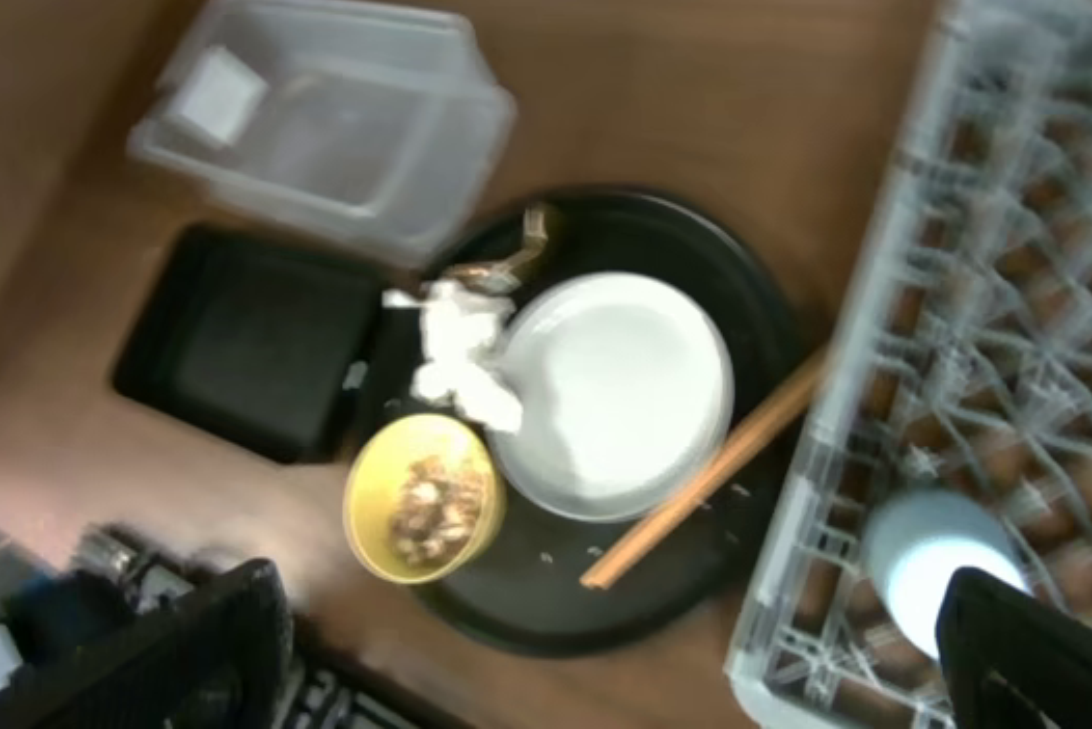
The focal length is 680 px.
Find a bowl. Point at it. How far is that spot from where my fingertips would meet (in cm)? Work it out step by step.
Where the fingertips would meet: pixel (600, 600), depth ≈ 9.5 cm
Bowl: pixel (422, 437), depth ≈ 52.2 cm
Ahead = object depth - fingertip depth = 52.2 - 9.5 = 42.7 cm
Right of the fingertips ≈ -13.9 cm
Down from the fingertips ≈ 3.0 cm
Distance = sqrt(ahead^2 + right^2 + down^2) = sqrt(42.7^2 + (-13.9)^2 + 3.0^2) = 45.0 cm
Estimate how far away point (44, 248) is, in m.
0.807
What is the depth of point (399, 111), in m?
0.682
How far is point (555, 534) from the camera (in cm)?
49.7
